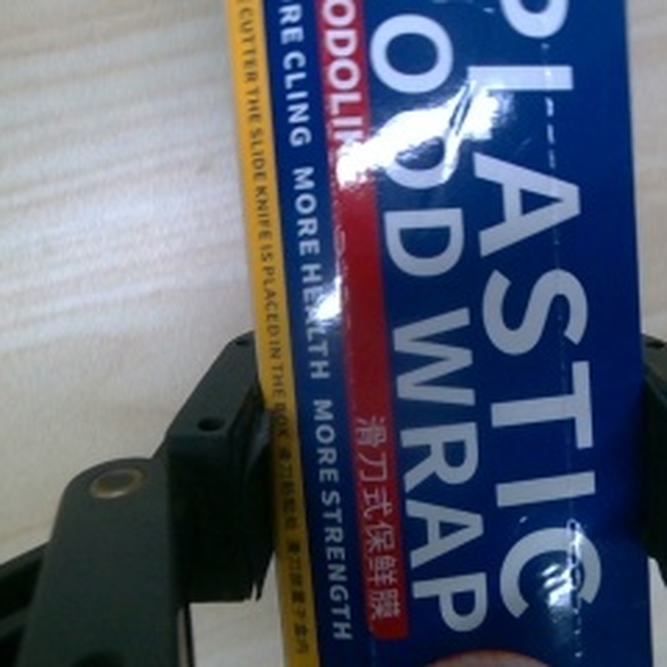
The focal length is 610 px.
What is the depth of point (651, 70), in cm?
13.4
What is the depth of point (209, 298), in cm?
12.3
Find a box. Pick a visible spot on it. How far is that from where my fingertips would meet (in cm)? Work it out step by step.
Where the fingertips would meet: at (435, 373), depth: about 11.4 cm
Box: at (434, 137), depth: about 7.8 cm
Forward = object depth - fingertip depth = 7.8 - 11.4 = -3.6 cm
Right of the fingertips: about -0.3 cm
Down from the fingertips: about -3.3 cm
Total distance = sqrt(forward^2 + right^2 + down^2) = sqrt((-3.6)^2 + (-0.3)^2 + (-3.3)^2) = 4.9 cm
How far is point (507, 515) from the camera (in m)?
0.08
